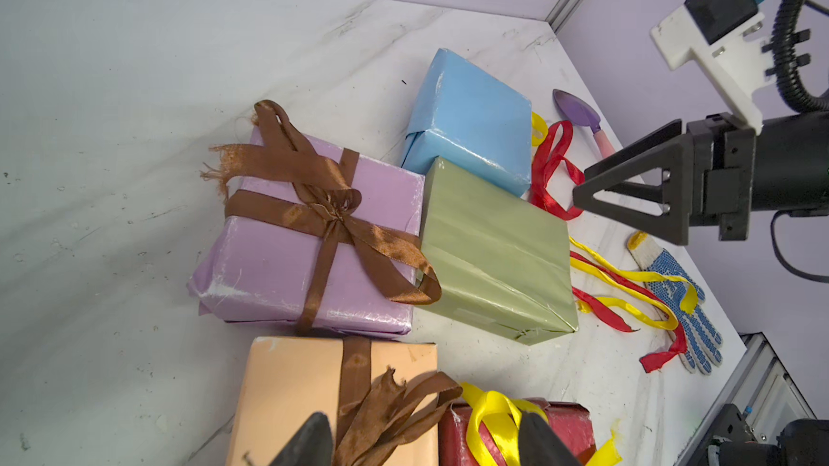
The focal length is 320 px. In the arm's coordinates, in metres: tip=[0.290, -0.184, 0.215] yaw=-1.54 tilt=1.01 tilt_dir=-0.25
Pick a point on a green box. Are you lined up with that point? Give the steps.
Green box: pixel (493, 244)
Going straight down, the gripper lands at: (330, 430)
Error right in the image ≈ 0.123 m
Error up in the image ≈ 0.148 m
Image right, in the arm's axes = (cos(yaw), sin(yaw)) = (cos(-1.54), sin(-1.54)) = (0.031, -1.000)
Image up, in the arm's axes = (-sin(yaw), cos(yaw)) = (1.000, 0.031)
Move = error right × image right + error up × image up = 0.123 × (0.031, -1.000) + 0.148 × (1.000, 0.031) = (0.152, -0.118) m
Target = tip + move = (0.290, -0.184) + (0.152, -0.118) = (0.442, -0.302) m
Distance to move = √(0.152² + (-0.118)²) = 0.192 m
Lined up (within 0.02 m)? 0.192 ≥ 0.02, so no
